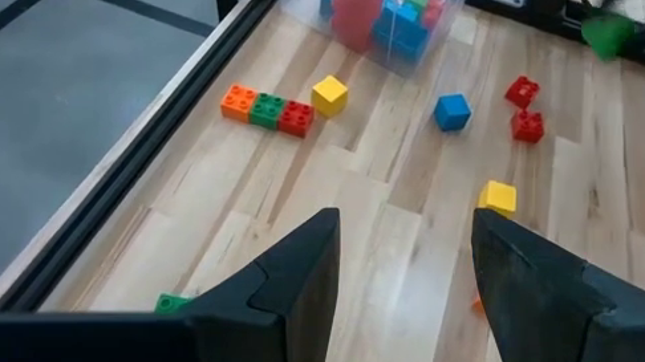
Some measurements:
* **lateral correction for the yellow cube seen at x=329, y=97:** left
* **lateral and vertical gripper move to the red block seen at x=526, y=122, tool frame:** 17.4 cm right and 8.4 cm down
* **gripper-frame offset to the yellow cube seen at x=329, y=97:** 5.8 cm left, 4.8 cm down and 37.6 cm forward
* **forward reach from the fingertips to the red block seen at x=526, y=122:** 40.3 cm
